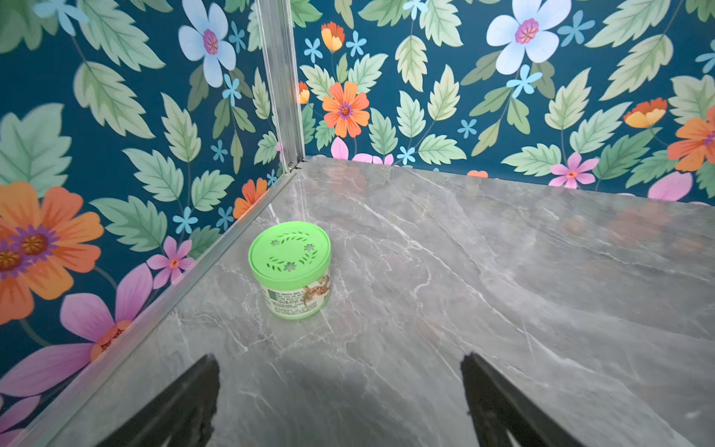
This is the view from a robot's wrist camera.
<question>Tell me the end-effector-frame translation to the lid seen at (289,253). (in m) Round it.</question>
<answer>left 0.05 metres, down 0.03 metres, forward 0.12 metres</answer>
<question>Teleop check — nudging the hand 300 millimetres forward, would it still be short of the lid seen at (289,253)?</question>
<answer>nope</answer>
